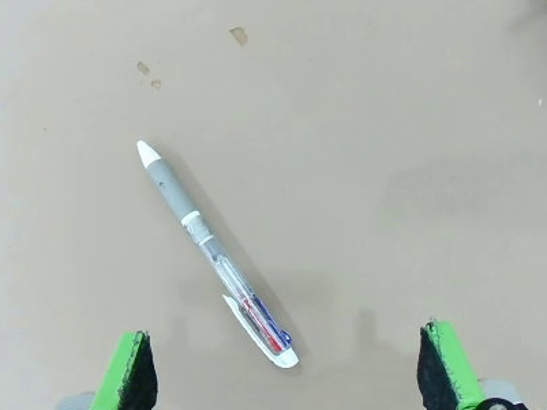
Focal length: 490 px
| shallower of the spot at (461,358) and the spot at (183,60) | spot at (461,358) |
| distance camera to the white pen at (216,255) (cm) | 24.4 |
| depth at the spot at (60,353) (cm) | 25.7 |
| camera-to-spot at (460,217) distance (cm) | 23.6 |
